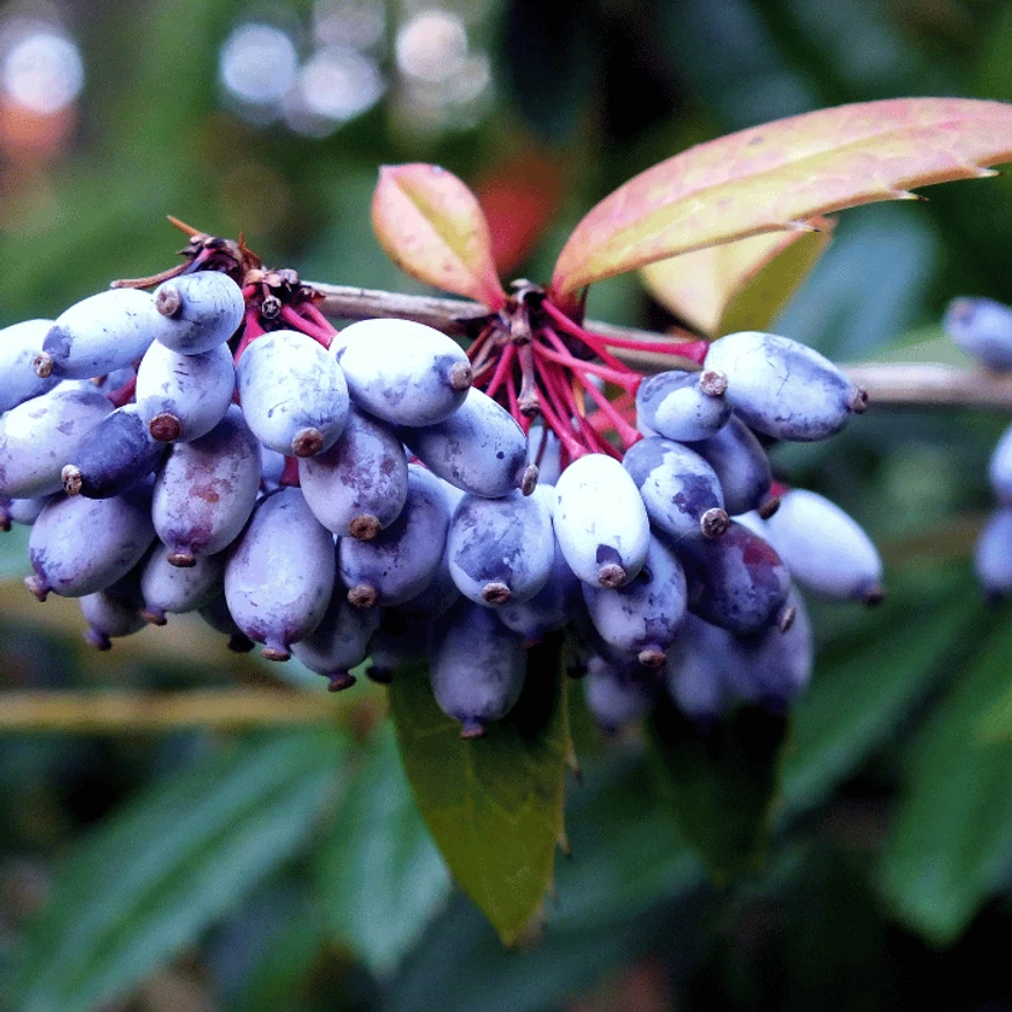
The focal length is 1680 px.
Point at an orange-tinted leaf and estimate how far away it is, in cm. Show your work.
Pixel: (739, 278)
Endpoints: (662, 304), (829, 241)
Apparent span = √((829 - 662)² + (304 - 241)²) = 178 px
Physical span ≈ 1.3 cm
Depth = focal length · physical span / apparent span = 1680 · 1.3 / 178 = 12.3 cm
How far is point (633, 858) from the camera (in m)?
0.158
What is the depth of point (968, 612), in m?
0.170
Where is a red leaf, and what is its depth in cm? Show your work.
Pixel: (436, 231)
Endpoints: (383, 167), (501, 307)
Apparent span = √((501 - 383)² + (307 - 167)²) = 183 px
Physical span ≈ 1.2 cm
Depth = focal length · physical span / apparent span = 1680 · 1.2 / 183 = 11.0 cm
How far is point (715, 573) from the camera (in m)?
0.093
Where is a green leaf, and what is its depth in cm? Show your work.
Pixel: (492, 788)
Endpoints: (422, 668), (515, 939)
Apparent span = √((515 - 422)² + (939 - 668)²) = 287 px
Physical span ≈ 1.7 cm
Depth = focal length · physical span / apparent span = 1680 · 1.7 / 287 = 10.0 cm
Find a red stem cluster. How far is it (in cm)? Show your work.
Pixel: (565, 377)
Endpoints: (472, 342), (634, 402)
Apparent span = √((634 - 472)² + (402 - 342)²) = 173 px
Physical span ≈ 1.0 cm
Depth = focal length · physical span / apparent span = 1680 · 1.0 / 173 = 9.7 cm
